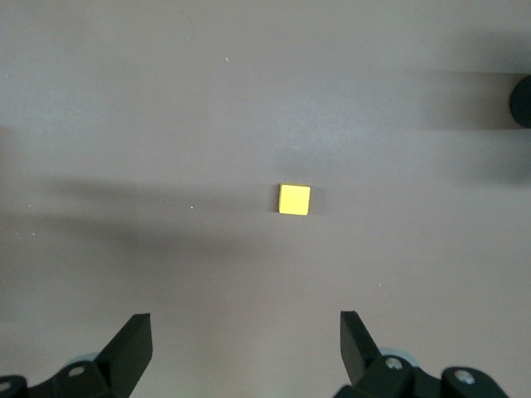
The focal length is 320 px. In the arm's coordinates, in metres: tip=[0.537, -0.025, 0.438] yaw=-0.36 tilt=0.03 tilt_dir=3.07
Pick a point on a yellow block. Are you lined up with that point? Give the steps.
Yellow block: at (294, 201)
Going straight down, the gripper lands at: (266, 202)
Offset right in the picture ≈ 0.048 m
Offset up in the picture ≈ 0.008 m
Picture right, in the arm's axes = (cos(yaw), sin(yaw)) = (cos(-0.36), sin(-0.36)) = (0.936, -0.352)
Picture up, in the arm's axes = (-sin(yaw), cos(yaw)) = (0.352, 0.936)
Move = offset right * picture right + offset up * picture up = 0.048 * (0.936, -0.352) + 0.008 * (0.352, 0.936) = (0.048, -0.009) m
Target = tip + move = (0.537, -0.025) + (0.048, -0.009) = (0.585, -0.034) m
Distance to move = sqrt(0.048^2 + (-0.009)^2) = 0.049 m
Lined up (within 0.02 m)? 0.049 >= 0.02, so no
